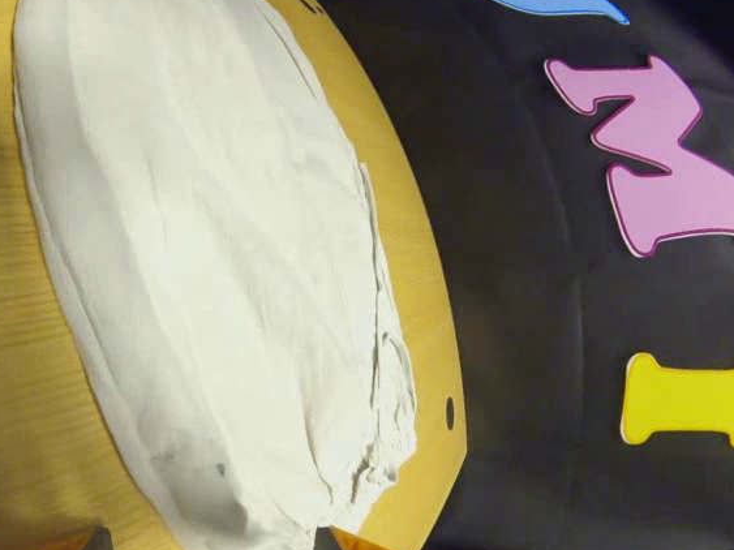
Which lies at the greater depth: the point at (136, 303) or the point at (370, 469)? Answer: The point at (370, 469).
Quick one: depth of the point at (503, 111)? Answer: 69.5 centimeters.
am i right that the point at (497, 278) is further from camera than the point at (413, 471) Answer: Yes.
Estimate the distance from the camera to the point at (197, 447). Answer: 14.0 centimeters.
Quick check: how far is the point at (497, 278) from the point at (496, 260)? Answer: 3.7 centimeters.
